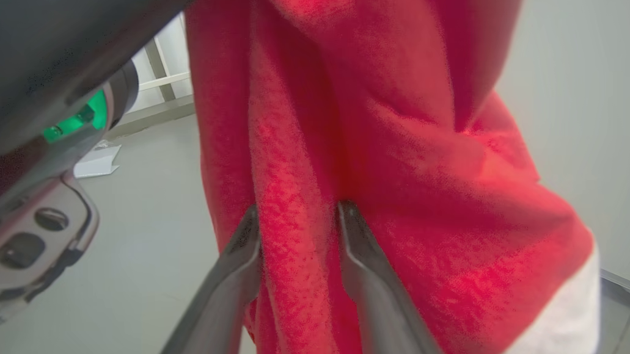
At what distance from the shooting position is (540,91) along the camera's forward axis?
1.870 ft

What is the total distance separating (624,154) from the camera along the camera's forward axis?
508 millimetres

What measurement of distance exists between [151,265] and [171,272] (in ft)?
0.17

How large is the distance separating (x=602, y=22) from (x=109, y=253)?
983 mm

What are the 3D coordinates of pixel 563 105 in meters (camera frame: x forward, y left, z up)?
(0.550, -0.443, 0.128)

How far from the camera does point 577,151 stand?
56.0 centimetres

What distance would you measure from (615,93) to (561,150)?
0.12 m

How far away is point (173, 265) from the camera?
0.59 metres

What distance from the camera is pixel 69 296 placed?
0.53 metres

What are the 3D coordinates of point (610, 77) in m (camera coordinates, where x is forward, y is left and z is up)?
(0.486, -0.470, 0.158)

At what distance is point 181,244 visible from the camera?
2.057 ft

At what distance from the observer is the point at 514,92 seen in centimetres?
60.3

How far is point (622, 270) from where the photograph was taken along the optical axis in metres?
0.57

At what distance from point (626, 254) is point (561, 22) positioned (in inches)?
17.13

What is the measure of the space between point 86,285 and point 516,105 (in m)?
0.92

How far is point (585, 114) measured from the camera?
0.53 metres

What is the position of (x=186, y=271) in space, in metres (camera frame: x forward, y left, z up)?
(0.574, 0.254, -0.188)

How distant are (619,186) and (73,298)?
1008 mm
